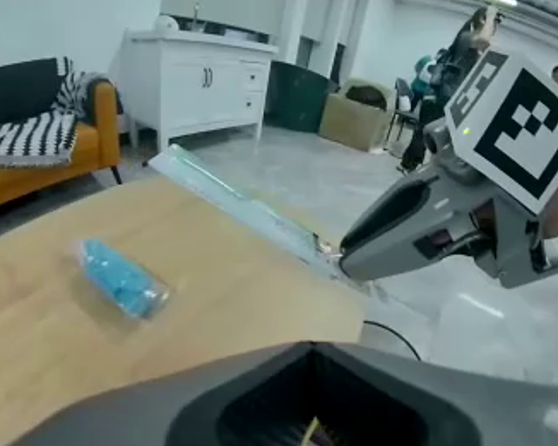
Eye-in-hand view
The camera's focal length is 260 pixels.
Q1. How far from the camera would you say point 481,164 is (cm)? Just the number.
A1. 11.0

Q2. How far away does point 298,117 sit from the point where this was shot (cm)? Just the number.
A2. 258.9

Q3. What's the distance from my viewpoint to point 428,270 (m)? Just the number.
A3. 1.085

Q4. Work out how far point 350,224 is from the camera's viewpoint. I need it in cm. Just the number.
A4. 131.8

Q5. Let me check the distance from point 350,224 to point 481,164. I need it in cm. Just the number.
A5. 123.8

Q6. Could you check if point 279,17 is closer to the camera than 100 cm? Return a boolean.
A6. False

